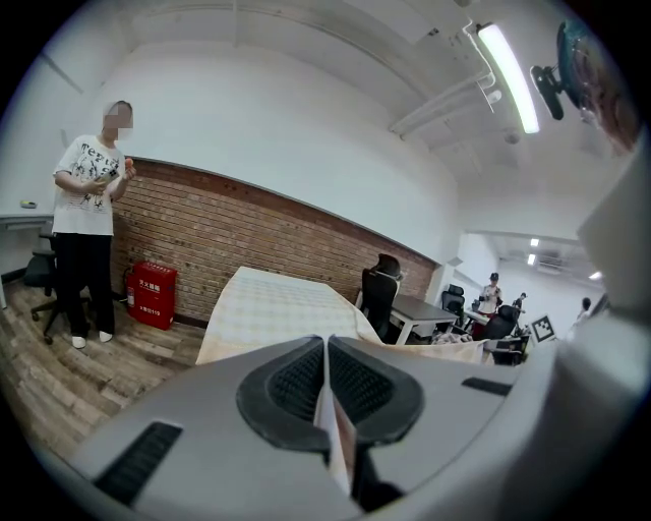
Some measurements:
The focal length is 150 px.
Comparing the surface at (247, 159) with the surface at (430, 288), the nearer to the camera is the surface at (247, 159).
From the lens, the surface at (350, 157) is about 1.47 metres away.
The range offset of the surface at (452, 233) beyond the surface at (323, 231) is 0.85 metres.
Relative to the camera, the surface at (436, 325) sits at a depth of 2.36 metres.
